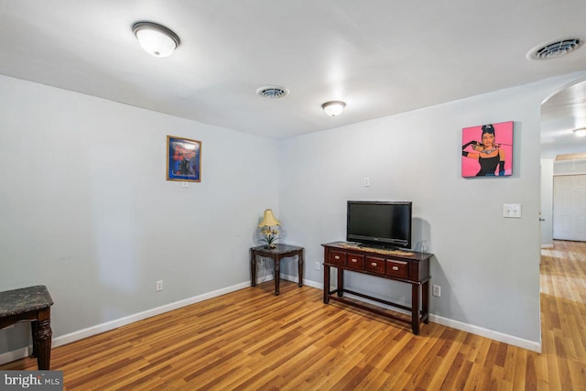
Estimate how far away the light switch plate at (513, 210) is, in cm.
246.3
